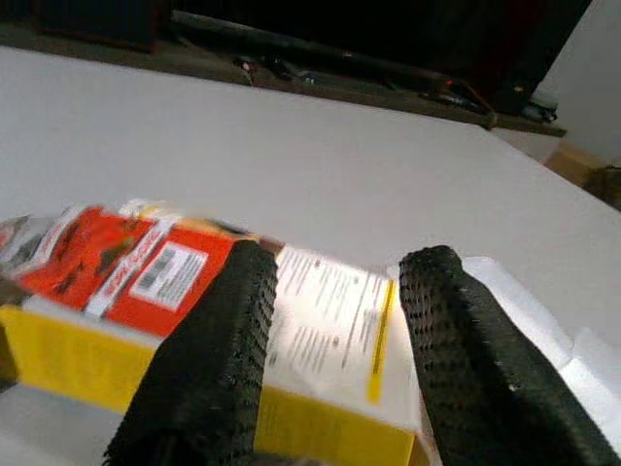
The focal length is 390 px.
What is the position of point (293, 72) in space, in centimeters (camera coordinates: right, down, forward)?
(-4.2, -40.9, 100.1)

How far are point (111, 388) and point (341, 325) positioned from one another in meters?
0.090

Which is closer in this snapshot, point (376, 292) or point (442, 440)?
point (442, 440)

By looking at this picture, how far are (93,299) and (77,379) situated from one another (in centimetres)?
3.2

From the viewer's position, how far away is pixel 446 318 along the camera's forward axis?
7.5 centimetres

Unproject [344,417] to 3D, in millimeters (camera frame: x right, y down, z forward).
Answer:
(11, 59, 127)

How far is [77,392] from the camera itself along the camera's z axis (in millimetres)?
153

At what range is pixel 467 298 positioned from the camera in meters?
0.074

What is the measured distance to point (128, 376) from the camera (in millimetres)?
144

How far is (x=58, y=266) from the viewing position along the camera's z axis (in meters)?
0.162

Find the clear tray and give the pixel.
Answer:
[543,321]

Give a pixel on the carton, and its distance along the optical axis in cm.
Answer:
[320, 336], 14.8 cm

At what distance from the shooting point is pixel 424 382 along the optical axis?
87 mm

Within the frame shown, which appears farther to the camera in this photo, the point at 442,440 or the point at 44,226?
the point at 44,226

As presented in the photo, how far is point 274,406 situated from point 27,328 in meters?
0.096

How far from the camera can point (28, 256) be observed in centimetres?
16.8

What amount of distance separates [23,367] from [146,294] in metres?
0.055

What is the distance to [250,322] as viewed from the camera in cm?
6.9

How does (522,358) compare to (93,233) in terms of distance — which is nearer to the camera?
(522,358)
